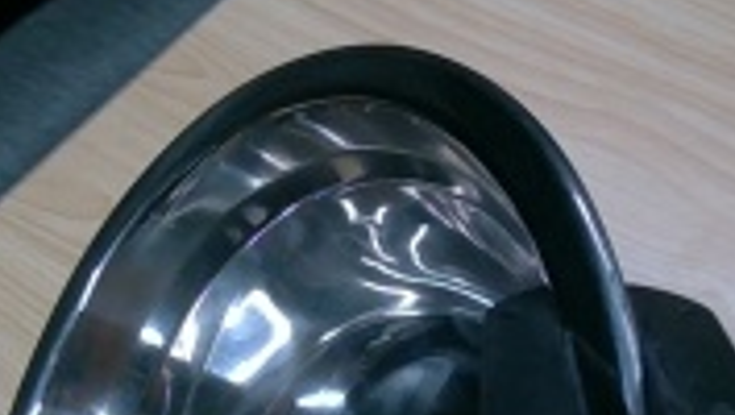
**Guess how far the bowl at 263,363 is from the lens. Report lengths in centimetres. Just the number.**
17.1

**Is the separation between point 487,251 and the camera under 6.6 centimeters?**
nope

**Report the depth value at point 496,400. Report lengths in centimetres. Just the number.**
8.1

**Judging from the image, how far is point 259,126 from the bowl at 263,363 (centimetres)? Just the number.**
4.3

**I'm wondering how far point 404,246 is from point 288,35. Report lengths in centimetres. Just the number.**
22.2

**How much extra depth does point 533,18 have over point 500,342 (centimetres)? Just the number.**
24.3

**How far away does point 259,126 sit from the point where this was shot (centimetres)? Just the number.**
17.1

